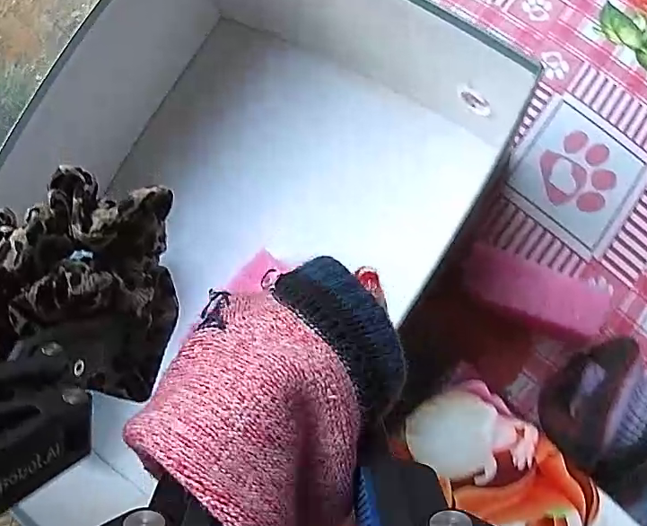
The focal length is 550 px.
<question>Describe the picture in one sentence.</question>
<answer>A pink knitted item with a navy end is in front of an open white box, with a leopard-print scrunchie on the left and a pink patterned cloth with a pink sponge-like block on the right.</answer>
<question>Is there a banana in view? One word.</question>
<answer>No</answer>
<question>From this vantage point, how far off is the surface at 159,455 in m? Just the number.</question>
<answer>0.084</answer>
